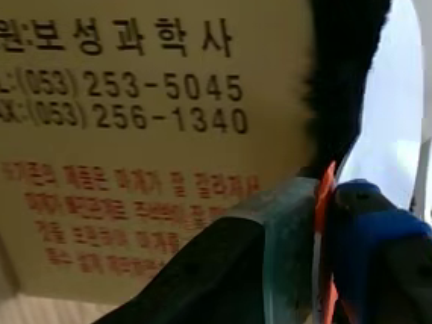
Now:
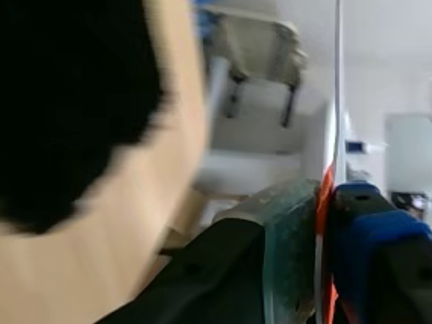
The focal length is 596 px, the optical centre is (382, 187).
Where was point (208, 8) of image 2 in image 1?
hidden
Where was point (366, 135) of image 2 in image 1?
out of view
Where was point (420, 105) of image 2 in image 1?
out of view
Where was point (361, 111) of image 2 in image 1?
out of view
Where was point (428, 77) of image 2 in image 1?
out of view
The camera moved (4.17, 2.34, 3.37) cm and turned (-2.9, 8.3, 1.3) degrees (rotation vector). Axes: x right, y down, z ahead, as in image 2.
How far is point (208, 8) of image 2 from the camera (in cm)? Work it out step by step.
Same point in image 1: hidden, so can't triangulate
Estimated depth ≈ 195.8 cm
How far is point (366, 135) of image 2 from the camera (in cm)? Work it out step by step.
Same point in image 1: out of view, so can't triangulate
Estimated depth ≈ 255.0 cm
